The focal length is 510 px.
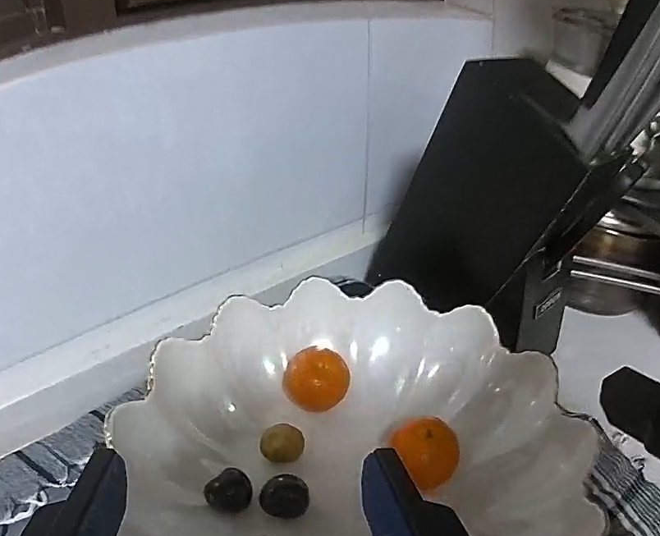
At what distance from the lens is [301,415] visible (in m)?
0.341

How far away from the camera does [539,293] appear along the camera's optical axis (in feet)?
1.154

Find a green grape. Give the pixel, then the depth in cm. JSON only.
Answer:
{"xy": [281, 443], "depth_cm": 30.2}

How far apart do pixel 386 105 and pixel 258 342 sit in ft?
0.767

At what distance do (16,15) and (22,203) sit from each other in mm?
180

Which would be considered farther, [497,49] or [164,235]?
[497,49]

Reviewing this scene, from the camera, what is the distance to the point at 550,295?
0.365 meters

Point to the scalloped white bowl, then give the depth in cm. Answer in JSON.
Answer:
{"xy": [512, 510], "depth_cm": 27.2}

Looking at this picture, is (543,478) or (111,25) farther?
(111,25)

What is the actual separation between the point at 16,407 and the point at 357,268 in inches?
12.36

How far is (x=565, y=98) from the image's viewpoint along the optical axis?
12.03 inches

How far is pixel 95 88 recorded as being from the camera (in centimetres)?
26.2

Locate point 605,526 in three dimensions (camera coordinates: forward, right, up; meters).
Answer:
(0.208, 0.149, -0.124)

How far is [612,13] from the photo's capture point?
0.373 m

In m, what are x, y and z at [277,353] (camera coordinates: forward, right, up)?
(0.353, -0.037, -0.060)

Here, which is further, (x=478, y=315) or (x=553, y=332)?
(x=553, y=332)

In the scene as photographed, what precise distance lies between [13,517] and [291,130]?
0.344 metres

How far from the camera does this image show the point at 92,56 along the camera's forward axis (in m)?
0.254

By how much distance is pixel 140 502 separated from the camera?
238 mm
